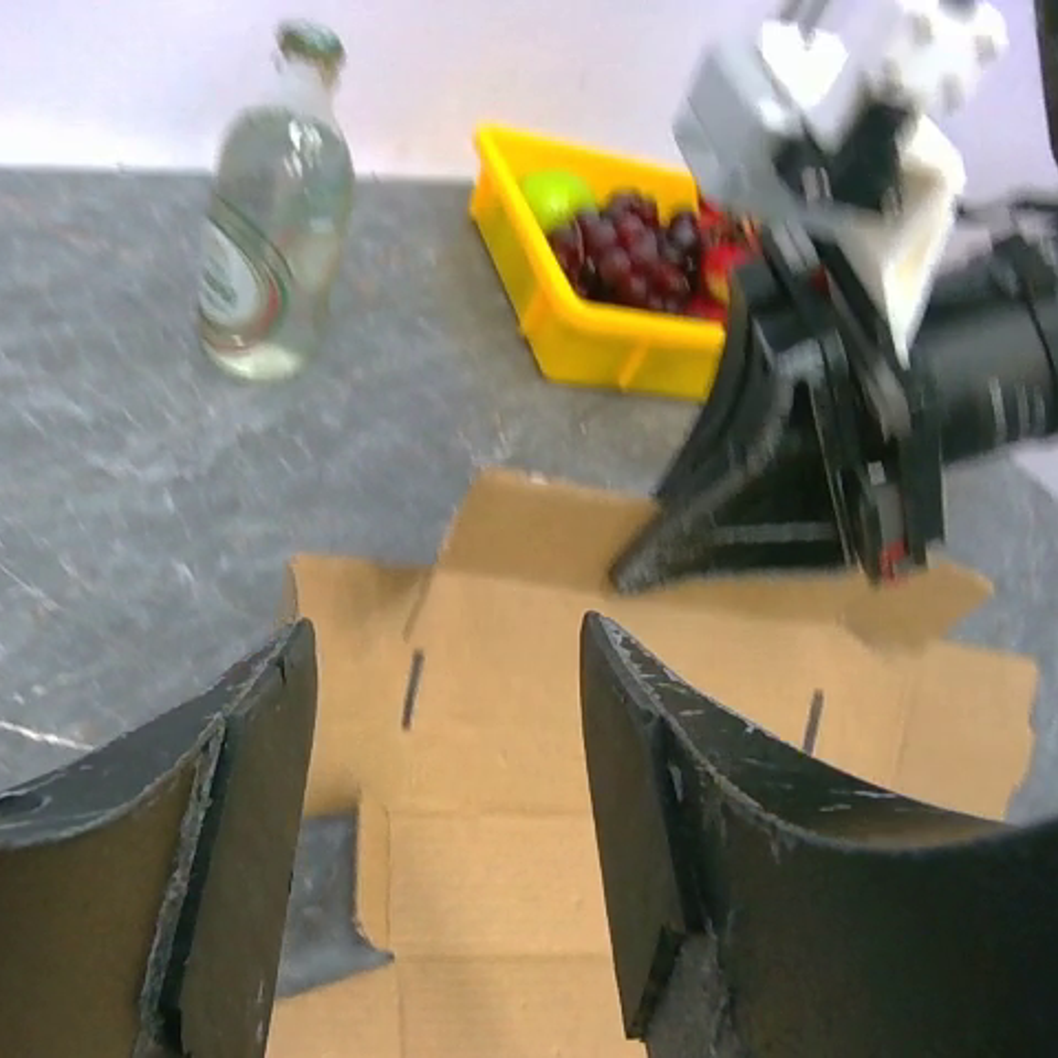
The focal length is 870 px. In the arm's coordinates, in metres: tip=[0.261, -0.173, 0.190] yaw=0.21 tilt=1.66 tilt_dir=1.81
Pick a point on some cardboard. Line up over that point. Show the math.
Cardboard: pixel (448, 662)
Going straight down, the gripper lands at: (286, 989)
Error right in the image ≈ 0.037 m
Error up in the image ≈ 0.095 m
Image right, in the arm's axes = (cos(yaw), sin(yaw)) = (cos(0.21), sin(0.21)) = (0.978, 0.208)
Image up, in the arm's axes = (-sin(yaw), cos(yaw)) = (-0.208, 0.978)
Move = error right · image right + error up · image up = 0.037 · (0.978, 0.208) + 0.095 · (-0.208, 0.978) = (0.016, 0.101) m
Target = tip + move = (0.261, -0.173) + (0.016, 0.101) = (0.277, -0.072) m
Distance to move = √(0.016² + 0.101²) = 0.102 m
Lined up before moving (within 0.02 m)? 0.102 ≥ 0.02, so no
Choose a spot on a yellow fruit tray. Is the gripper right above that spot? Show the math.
Yellow fruit tray: pixel (585, 342)
Going straight down, the gripper lands at: (286, 989)
Error right in the image ≈ 0.125 m
Error up in the image ≈ 0.362 m
Image right, in the arm's axes = (cos(yaw), sin(yaw)) = (cos(0.21), sin(0.21)) = (0.978, 0.208)
Image up, in the arm's axes = (-sin(yaw), cos(yaw)) = (-0.208, 0.978)
Move = error right · image right + error up · image up = 0.125 · (0.978, 0.208) + 0.362 · (-0.208, 0.978) = (0.047, 0.380) m
Target = tip + move = (0.261, -0.173) + (0.047, 0.380) = (0.308, 0.207) m
Distance to move = √(0.047² + 0.380²) = 0.383 m
Lined up (within 0.02 m)? 0.383 ≥ 0.02, so no
